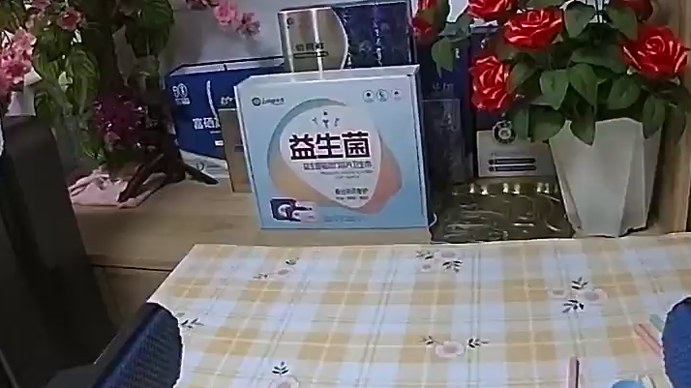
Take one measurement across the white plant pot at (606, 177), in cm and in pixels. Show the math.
Physical size ≈ 13.0 cm
Edge pixels: (560, 186), (654, 170)
Apparent size = √((654 - 560)² + (186 - 170)²) = 95 px
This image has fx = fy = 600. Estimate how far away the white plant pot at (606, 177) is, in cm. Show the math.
Distance = focal length · physical size / apparent size = 600 · 13.0 / 95 = 82.1 cm
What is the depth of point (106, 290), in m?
0.871
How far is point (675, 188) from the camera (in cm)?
73.4
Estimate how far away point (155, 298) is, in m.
0.680
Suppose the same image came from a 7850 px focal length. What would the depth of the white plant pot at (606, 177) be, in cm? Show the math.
Distance = focal length · physical size / apparent size = 7850 · 13.0 / 95 = 1074.2 cm
